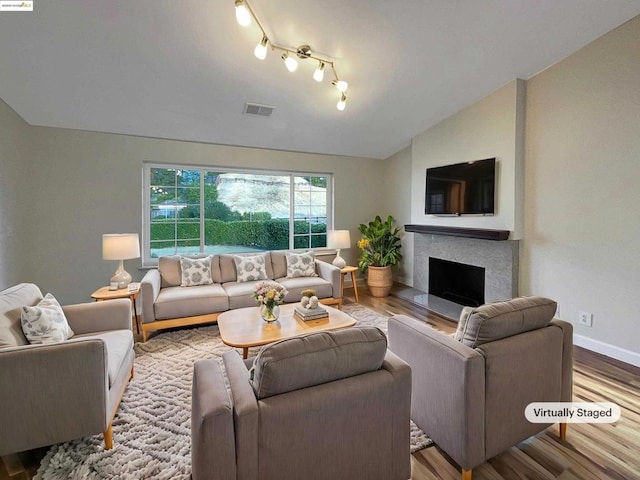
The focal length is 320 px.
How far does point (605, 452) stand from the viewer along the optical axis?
180 cm

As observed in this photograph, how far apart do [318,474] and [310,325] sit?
62.3 inches

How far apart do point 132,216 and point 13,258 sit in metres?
1.27

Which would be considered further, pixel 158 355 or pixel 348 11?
pixel 158 355

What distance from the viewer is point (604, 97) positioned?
3016mm

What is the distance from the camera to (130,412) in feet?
7.17

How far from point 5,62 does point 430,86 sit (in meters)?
4.19

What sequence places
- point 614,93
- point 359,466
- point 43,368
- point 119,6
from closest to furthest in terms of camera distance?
point 359,466 < point 43,368 < point 119,6 < point 614,93

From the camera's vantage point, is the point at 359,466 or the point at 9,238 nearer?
the point at 359,466

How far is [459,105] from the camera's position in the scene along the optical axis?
4145 millimetres

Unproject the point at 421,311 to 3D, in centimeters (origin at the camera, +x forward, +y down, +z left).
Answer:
(439, 99, -141)

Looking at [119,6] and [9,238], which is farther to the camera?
[9,238]

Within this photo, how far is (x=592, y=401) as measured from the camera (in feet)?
7.58

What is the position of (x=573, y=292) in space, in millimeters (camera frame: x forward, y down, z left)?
(3312, 549, -2651)

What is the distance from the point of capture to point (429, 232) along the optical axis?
15.3ft

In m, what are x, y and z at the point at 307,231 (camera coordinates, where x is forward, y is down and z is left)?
(5.56, -0.15, 0.22)

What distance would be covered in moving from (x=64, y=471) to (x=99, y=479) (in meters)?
0.22

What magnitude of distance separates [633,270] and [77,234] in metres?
6.02

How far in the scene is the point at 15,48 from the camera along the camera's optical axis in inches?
106

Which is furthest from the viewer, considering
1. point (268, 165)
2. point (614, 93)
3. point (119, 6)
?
point (268, 165)

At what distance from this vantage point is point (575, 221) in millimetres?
3260

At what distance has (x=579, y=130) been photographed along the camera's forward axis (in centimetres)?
320

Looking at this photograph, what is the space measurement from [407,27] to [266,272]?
3.27 meters
